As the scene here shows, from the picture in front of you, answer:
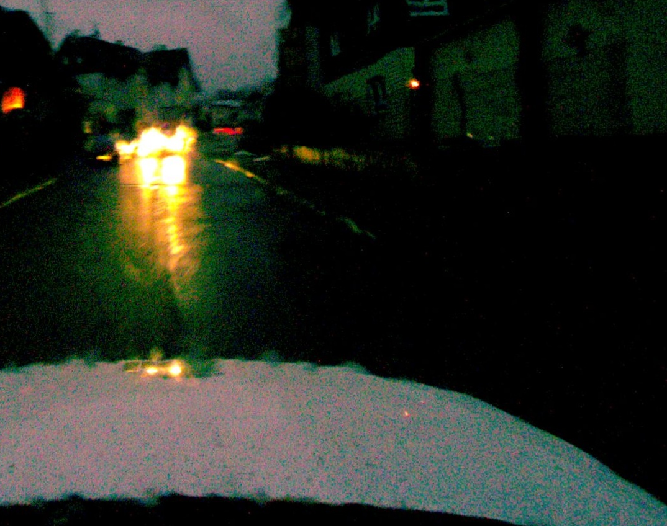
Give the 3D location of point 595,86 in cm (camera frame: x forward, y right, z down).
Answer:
(1113, 422, -293)

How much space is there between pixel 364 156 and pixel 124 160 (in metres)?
13.8

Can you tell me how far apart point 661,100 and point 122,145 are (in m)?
21.2

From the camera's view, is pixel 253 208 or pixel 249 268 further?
pixel 253 208

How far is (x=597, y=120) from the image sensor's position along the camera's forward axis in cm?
1122

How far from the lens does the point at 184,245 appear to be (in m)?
7.97

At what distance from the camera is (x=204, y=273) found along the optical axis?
6.60 m

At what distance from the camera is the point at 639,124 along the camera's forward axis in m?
10.5

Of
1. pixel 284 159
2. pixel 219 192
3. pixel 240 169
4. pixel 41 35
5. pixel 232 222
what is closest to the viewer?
pixel 232 222

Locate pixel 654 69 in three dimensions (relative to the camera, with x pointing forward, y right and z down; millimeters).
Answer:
(9981, 4537, -2847)

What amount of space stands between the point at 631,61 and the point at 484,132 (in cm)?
438

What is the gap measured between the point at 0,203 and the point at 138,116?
173 feet

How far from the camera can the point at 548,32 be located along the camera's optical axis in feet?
39.4

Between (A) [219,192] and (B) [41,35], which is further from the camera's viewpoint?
(B) [41,35]

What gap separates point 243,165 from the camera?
24831mm

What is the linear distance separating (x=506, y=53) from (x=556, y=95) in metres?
1.81

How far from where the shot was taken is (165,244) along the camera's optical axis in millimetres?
8053

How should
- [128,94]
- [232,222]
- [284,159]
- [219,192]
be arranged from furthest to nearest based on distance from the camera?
[128,94] > [284,159] > [219,192] > [232,222]

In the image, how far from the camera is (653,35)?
32.4 ft

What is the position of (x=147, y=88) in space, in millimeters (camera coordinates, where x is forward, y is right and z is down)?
(61722, -19575, -18168)

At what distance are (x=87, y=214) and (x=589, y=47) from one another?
9057 millimetres

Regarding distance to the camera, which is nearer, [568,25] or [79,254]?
[79,254]

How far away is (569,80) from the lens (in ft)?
38.5
